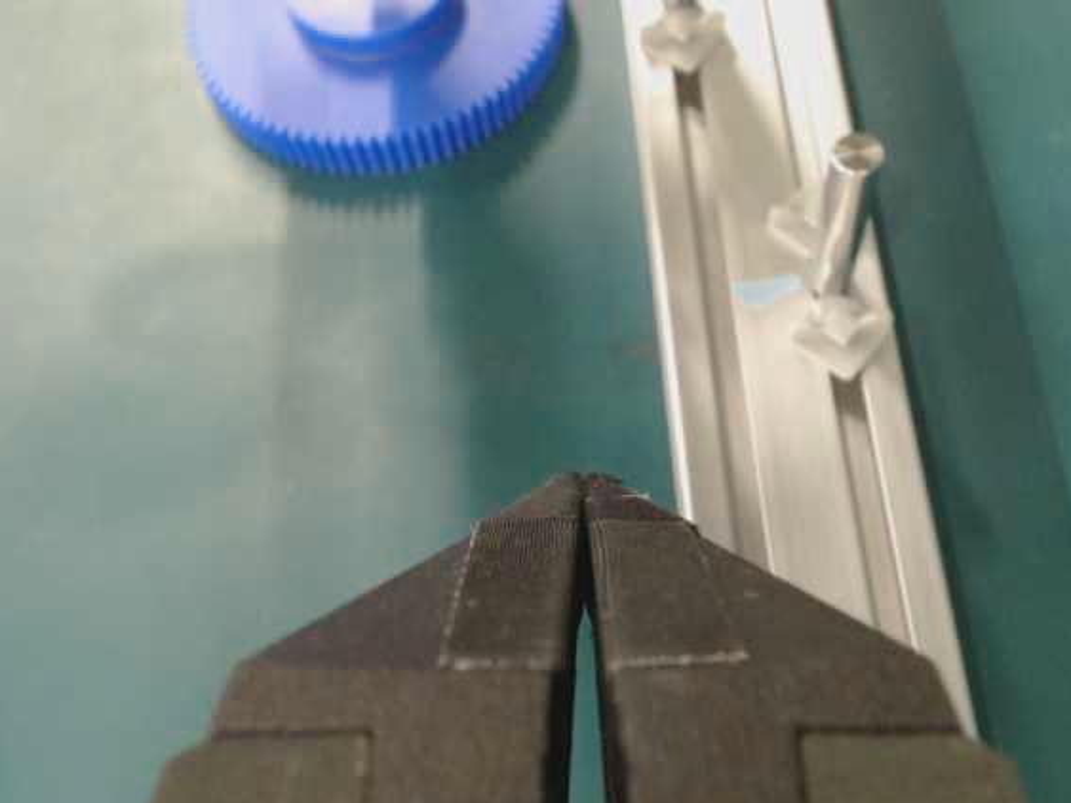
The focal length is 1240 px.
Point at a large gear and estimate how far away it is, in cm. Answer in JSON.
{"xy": [339, 86], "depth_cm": 37.6}
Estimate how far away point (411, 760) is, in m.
0.081
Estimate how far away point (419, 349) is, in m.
0.352
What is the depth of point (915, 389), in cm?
33.5
